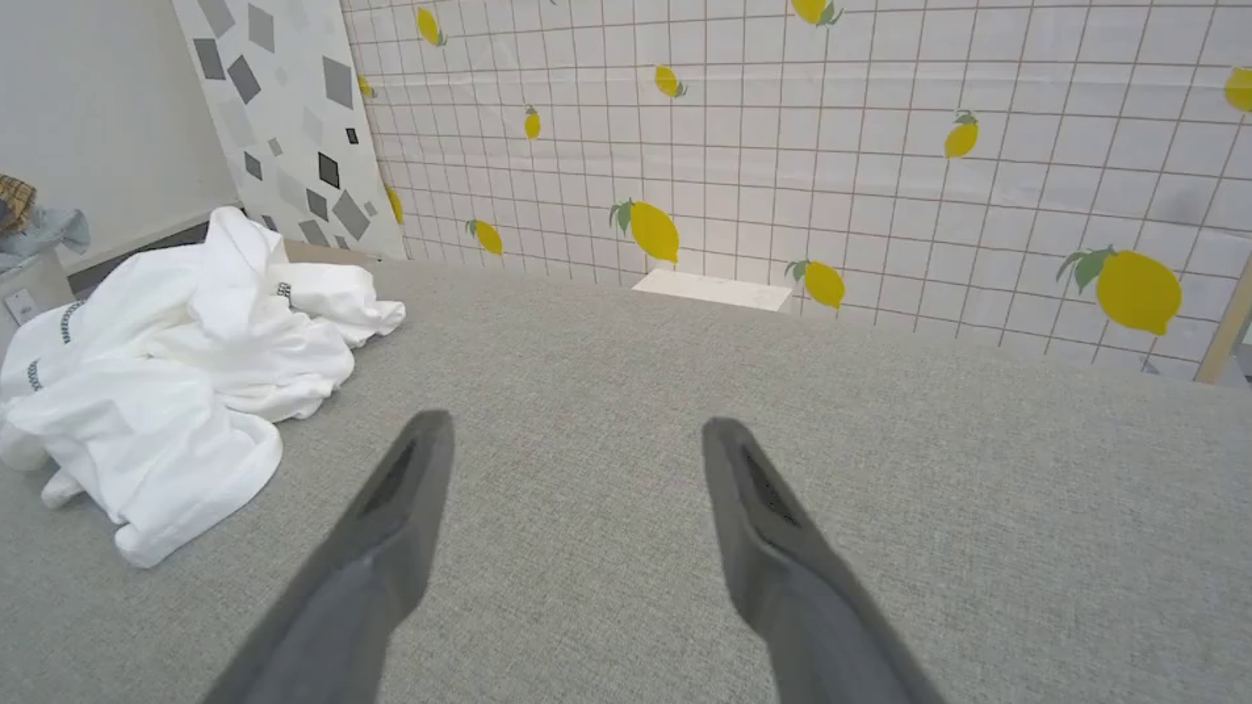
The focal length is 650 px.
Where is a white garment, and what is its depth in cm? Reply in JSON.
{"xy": [153, 377], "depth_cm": 30.1}
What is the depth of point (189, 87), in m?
1.76
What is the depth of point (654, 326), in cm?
39.6
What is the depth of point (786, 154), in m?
0.81
